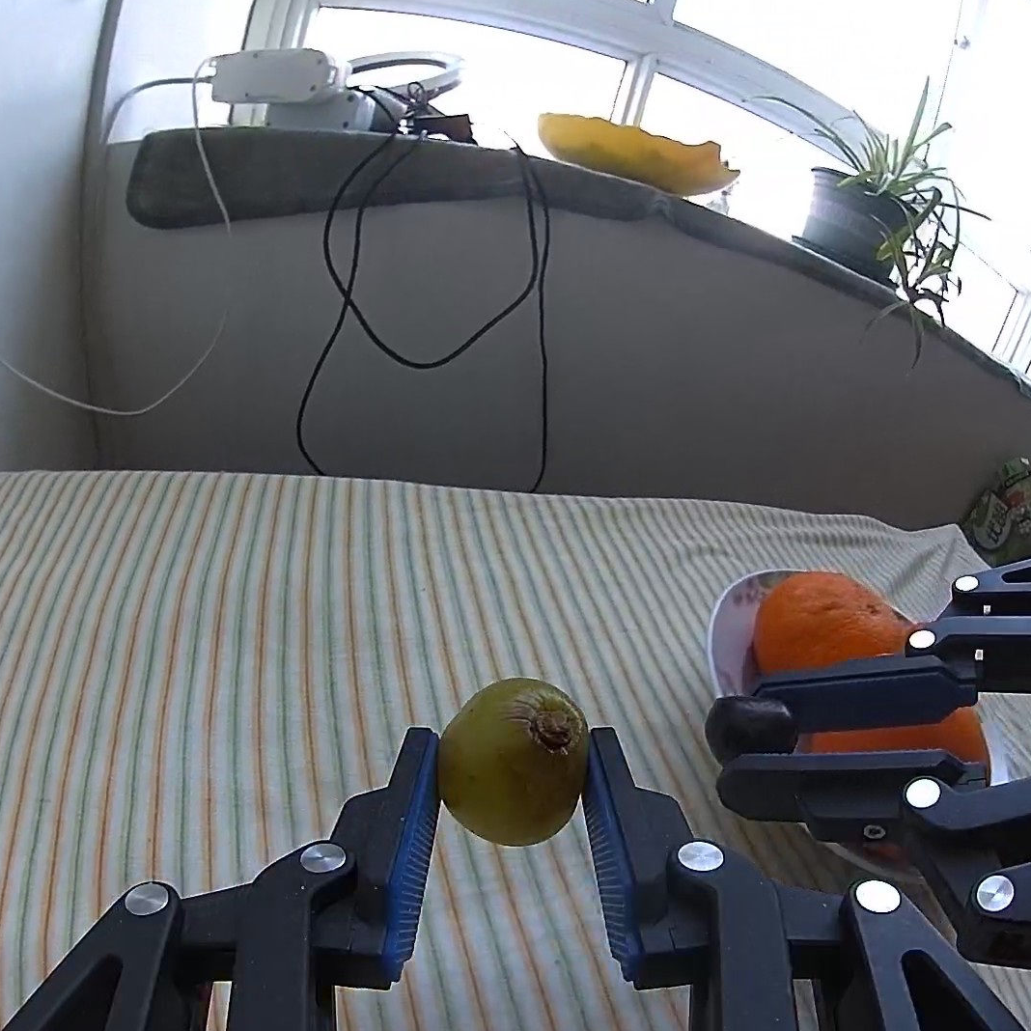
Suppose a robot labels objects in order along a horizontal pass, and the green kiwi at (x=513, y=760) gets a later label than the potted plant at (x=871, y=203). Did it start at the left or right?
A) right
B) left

A

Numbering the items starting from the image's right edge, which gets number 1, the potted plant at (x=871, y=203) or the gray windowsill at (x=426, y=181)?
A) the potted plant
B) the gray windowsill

A

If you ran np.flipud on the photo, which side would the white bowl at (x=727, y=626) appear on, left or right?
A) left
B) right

B

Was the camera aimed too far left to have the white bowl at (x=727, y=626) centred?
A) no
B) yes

B

